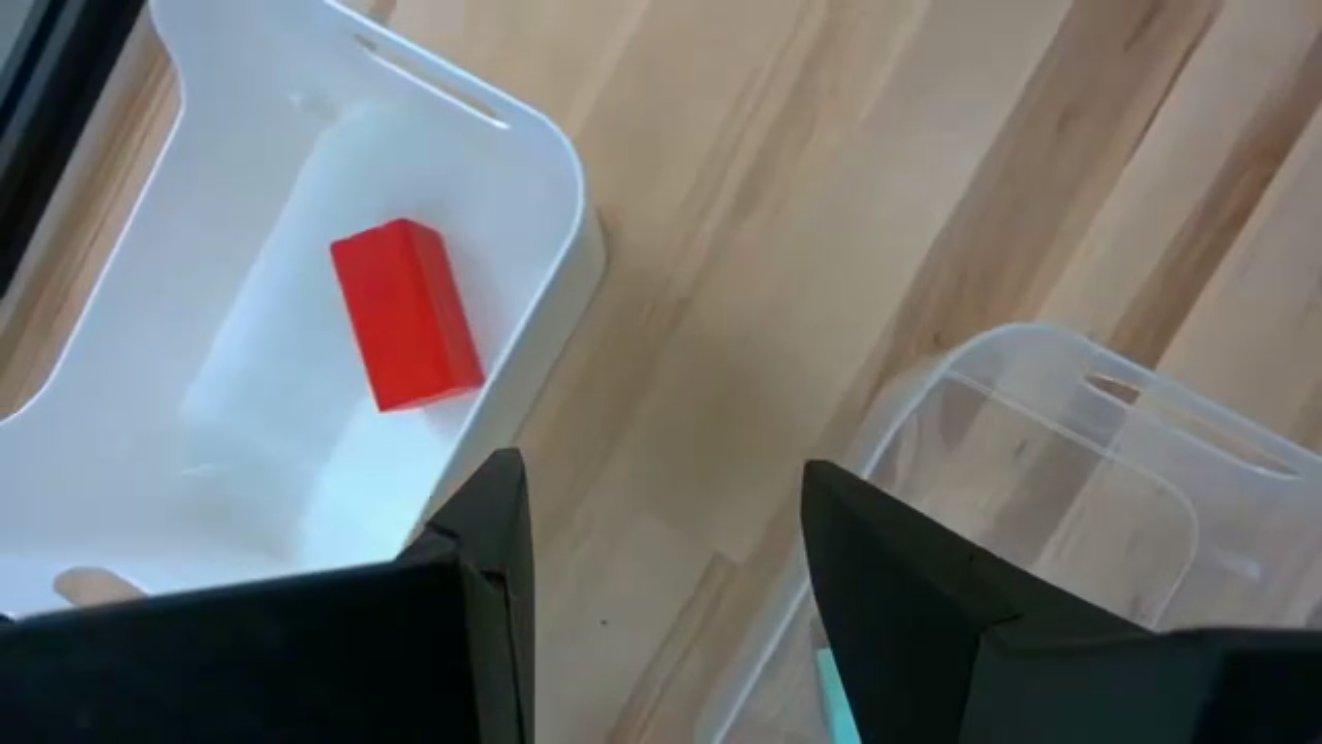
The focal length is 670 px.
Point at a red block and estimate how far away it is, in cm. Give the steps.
Pixel: (393, 265)
Endpoints: (380, 227), (433, 400)
Span in pixels = √((433 - 380)² + (400 - 227)²) = 181 px
Real span ≈ 6.1 cm
Depth = focal length × real span / span in pixels = 670 × 6.1 / 181 = 22.6 cm
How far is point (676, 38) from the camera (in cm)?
24.2
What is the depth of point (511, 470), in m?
0.09
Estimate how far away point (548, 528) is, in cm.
25.2
